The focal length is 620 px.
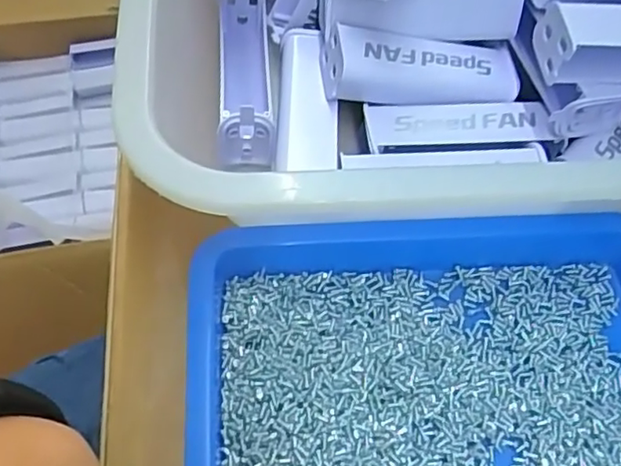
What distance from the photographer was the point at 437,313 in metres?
0.286

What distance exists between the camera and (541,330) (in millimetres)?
283

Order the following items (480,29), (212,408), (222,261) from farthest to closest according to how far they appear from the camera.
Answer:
(480,29) > (222,261) > (212,408)

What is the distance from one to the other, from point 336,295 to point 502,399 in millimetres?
85

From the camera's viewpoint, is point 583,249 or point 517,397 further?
point 583,249

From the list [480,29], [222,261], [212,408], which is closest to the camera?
[212,408]

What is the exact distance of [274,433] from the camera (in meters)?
0.247

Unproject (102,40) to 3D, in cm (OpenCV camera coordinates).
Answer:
(-28.3, -26.2, 84.6)

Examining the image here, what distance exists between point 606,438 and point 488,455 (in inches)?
1.95

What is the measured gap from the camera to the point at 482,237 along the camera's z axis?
0.938ft

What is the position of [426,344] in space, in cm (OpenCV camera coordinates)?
(5.1, 4.9, 27.3)

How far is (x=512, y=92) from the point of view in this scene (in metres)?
0.325

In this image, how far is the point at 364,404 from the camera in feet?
0.849

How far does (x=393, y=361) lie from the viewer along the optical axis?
267mm

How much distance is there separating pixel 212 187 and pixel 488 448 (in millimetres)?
154

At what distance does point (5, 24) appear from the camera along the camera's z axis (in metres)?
0.857

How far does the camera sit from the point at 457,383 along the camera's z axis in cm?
26.7

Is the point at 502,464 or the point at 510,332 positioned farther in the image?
the point at 510,332

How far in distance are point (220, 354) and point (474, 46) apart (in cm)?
20.0

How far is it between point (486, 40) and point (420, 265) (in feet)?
0.407

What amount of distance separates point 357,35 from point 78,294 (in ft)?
1.652

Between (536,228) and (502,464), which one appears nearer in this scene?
(502,464)

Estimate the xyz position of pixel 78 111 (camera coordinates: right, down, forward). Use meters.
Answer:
(-0.310, -0.162, 0.834)
